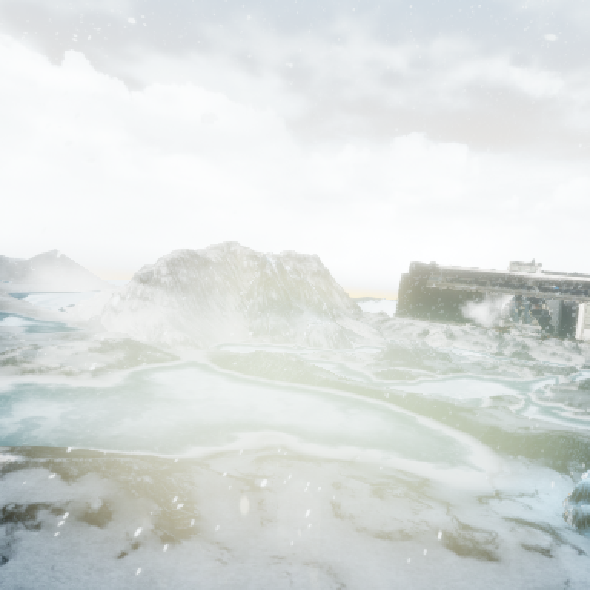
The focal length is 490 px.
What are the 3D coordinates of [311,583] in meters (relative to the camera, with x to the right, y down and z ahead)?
(0.26, 4.47, 7.44)

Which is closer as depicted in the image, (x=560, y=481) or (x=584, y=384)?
(x=560, y=481)

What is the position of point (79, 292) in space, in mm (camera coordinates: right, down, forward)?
(-21415, -54, 49614)

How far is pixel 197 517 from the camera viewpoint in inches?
362

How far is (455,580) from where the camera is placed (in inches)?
308

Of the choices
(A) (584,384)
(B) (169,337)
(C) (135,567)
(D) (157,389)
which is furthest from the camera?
(B) (169,337)

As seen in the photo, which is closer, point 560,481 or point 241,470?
point 241,470

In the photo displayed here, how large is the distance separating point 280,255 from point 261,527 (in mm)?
32206

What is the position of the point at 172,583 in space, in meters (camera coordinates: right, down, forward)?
(-1.79, 4.27, 7.17)

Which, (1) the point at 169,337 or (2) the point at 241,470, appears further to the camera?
(1) the point at 169,337

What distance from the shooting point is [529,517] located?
997 cm

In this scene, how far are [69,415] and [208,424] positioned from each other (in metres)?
4.33

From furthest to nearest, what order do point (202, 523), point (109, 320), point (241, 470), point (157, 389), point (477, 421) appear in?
1. point (109, 320)
2. point (157, 389)
3. point (477, 421)
4. point (241, 470)
5. point (202, 523)

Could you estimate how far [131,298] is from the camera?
28.8 m

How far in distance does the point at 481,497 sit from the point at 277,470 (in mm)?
4741

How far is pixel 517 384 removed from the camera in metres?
24.1

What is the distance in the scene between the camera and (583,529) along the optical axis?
9.64 meters

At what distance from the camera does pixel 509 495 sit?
36.8 feet

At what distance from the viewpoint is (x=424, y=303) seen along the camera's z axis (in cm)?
4144

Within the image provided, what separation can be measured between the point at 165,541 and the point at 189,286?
23173 mm

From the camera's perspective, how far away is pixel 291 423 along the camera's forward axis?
16273 mm

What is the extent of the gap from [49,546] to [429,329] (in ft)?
105

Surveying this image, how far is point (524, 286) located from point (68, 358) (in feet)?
124
